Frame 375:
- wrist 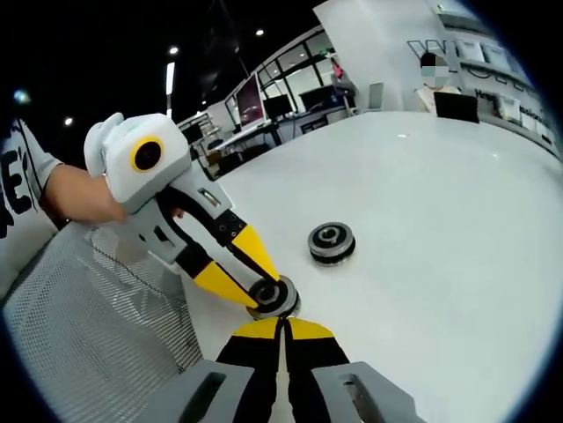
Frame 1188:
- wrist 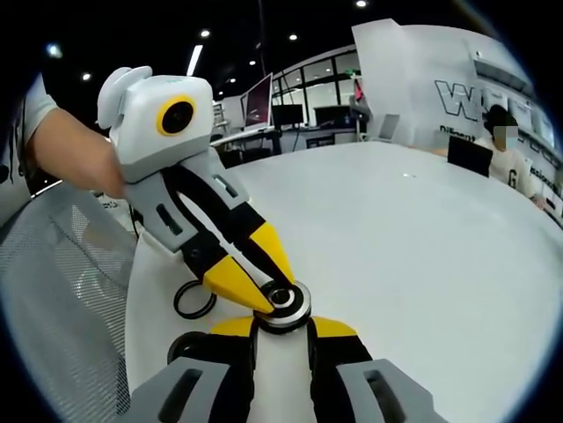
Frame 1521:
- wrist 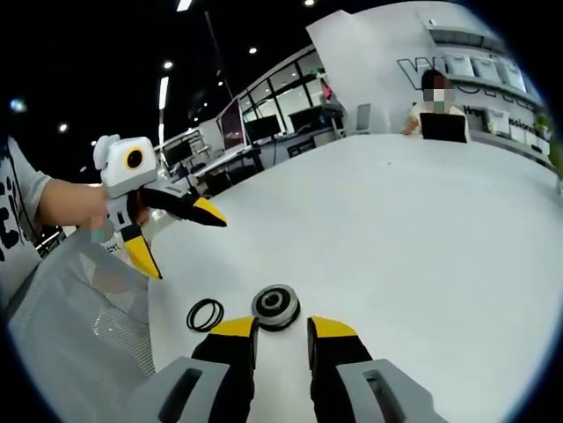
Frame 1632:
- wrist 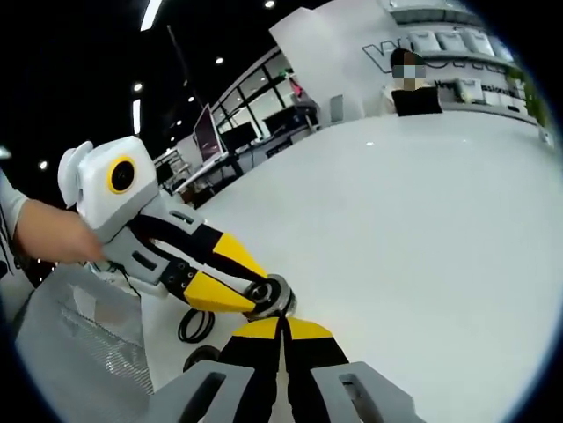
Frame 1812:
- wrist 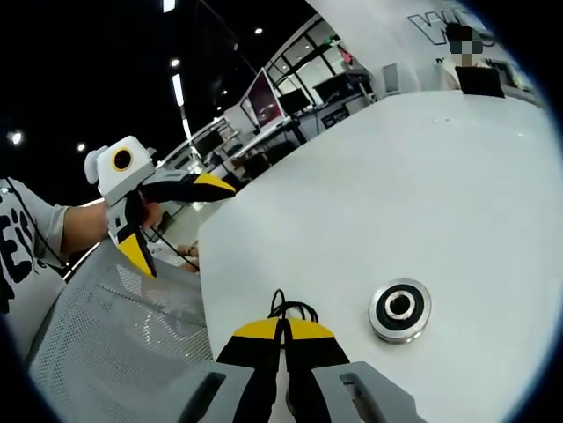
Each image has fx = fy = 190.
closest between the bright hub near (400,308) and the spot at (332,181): bright hub near (400,308)
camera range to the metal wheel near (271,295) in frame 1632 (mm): 126
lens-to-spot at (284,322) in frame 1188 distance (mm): 108
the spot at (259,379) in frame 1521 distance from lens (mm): 105
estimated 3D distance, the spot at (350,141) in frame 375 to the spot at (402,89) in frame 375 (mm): 2037
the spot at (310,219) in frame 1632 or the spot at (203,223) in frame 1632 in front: spot at (203,223) in frame 1632
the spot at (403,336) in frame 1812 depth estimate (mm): 76
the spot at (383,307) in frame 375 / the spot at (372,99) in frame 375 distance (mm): 2375
